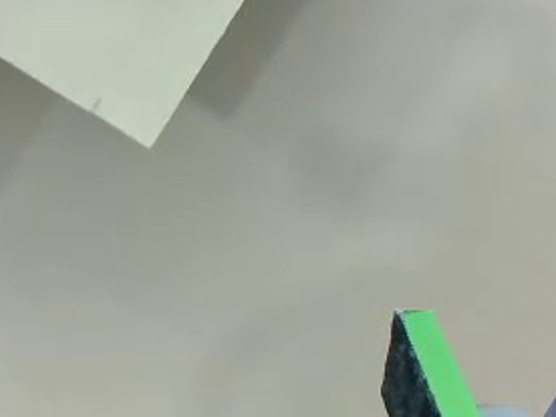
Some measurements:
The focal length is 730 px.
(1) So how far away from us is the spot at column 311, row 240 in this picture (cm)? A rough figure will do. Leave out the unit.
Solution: 40
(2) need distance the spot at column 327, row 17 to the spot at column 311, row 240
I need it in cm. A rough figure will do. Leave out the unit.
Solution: 13
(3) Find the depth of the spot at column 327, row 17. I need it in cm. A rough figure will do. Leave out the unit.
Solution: 40
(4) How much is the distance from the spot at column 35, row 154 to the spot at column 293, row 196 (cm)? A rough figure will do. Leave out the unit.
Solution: 14
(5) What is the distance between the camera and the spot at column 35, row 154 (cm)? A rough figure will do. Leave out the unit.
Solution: 38
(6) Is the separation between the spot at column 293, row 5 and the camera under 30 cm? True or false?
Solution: false
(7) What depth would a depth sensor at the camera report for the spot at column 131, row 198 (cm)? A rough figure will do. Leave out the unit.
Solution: 39
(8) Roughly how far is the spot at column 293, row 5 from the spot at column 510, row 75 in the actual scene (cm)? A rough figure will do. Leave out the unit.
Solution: 14
